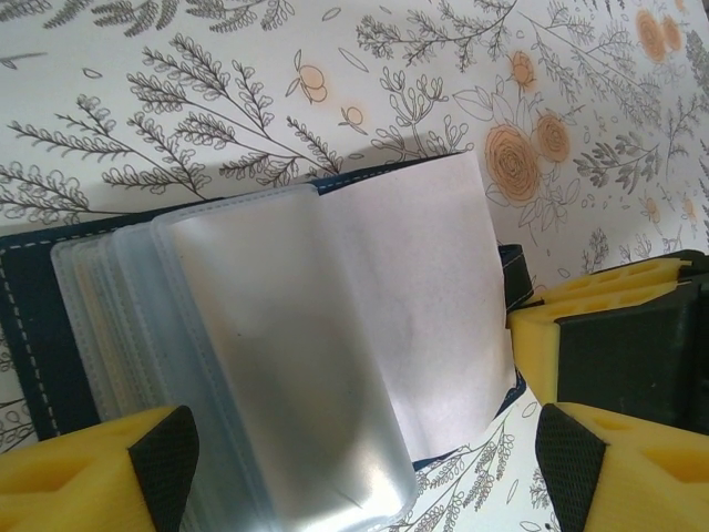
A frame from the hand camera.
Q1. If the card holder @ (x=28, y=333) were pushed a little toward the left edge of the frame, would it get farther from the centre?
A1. Yes

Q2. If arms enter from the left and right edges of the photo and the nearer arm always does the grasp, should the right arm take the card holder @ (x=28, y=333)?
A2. No

